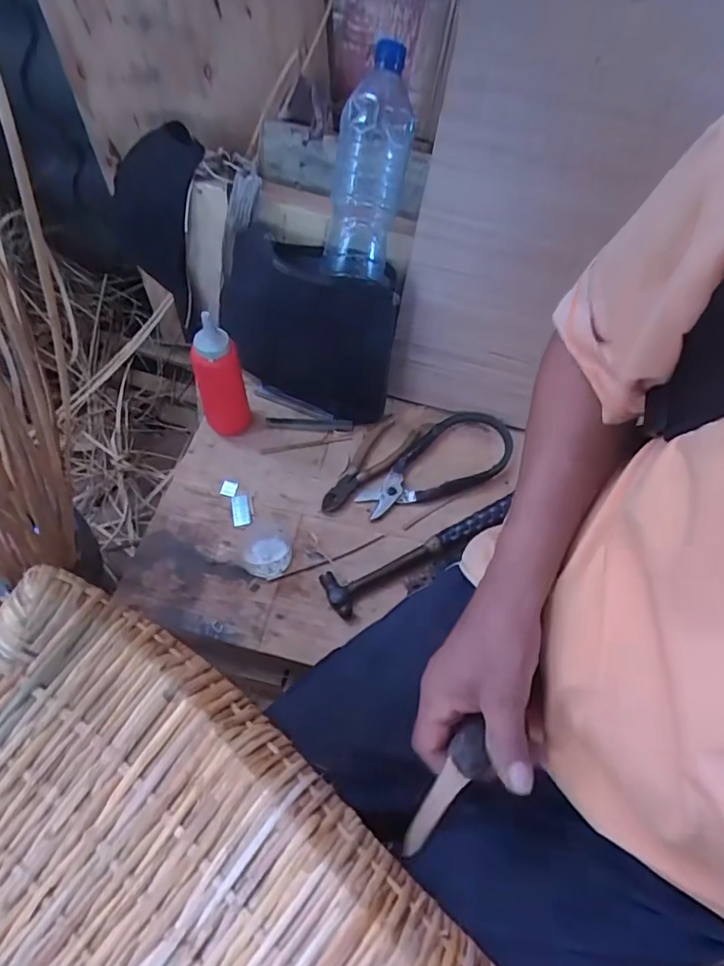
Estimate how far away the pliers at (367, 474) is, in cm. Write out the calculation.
Edges: (419, 424), (333, 513)
Actual size across the line of sight ≈ 15.5 cm
Size in the image = √((419 - 333)² + (513 - 424)²) = 124 px
Focal length ≈ 520 px
Distance from the camera = focal length × actual size / size in the image = 520 × 15.5 / 124 = 65.0 cm
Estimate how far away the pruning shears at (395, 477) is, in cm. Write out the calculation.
Edges: (356, 503), (508, 427)
Actual size across the line of sight ≈ 21.5 cm
Size in the image = √((508 - 356)² + (503 - 427)²) = 170 px
Distance from the camera = focal length × actual size / size in the image = 520 × 21.5 / 170 = 65.8 cm
